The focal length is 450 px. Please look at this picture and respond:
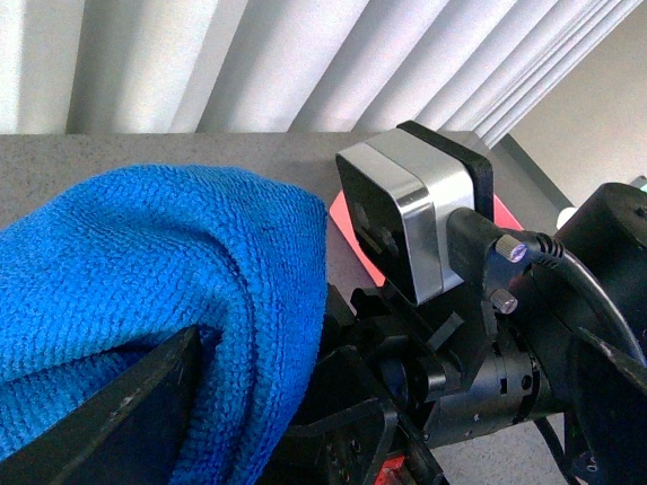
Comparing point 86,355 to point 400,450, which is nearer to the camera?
point 86,355

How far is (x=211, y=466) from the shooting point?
0.091 meters

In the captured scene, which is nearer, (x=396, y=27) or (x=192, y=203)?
(x=192, y=203)

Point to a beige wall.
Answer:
[620,100]

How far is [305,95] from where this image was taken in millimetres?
635

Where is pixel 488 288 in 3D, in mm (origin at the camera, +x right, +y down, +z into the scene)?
(46, 13, 123)

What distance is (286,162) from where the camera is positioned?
0.657 metres

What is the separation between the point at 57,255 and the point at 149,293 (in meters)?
0.027

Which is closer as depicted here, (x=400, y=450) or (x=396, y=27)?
(x=400, y=450)

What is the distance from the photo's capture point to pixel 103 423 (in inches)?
2.71

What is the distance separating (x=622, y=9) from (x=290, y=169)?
0.736 meters

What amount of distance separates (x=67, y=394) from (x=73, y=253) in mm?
31

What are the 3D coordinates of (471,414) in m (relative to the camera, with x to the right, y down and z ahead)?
(0.054, 0.062, 0.160)

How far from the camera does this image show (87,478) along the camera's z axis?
0.062 m

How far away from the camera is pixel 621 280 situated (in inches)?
5.74

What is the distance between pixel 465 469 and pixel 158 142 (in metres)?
0.509

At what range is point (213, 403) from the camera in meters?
0.094

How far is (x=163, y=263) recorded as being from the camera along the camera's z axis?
0.098m
